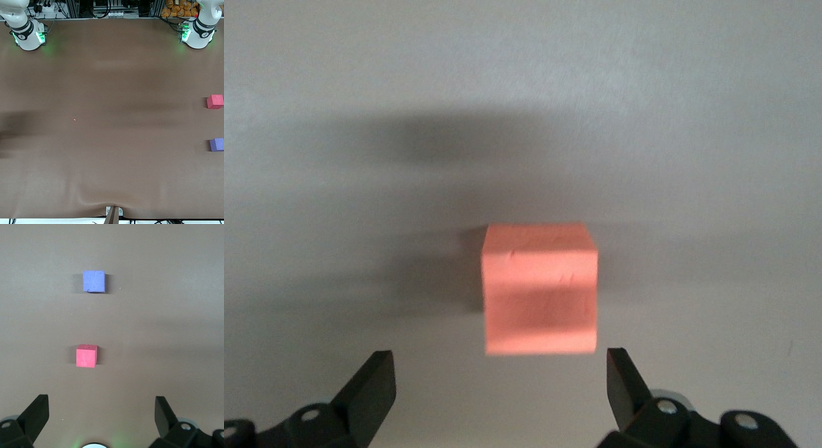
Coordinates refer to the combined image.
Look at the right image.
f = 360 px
**How far ahead, along the approach direction, is the orange block at [540, 291] from the gripper fingers? (Unit: centimeters)**
3.7 cm

**Tell me the sideways distance I'd have to cover to line up with the orange block at [540, 291]. (Unit: centimeters)**
right by 1.9 cm

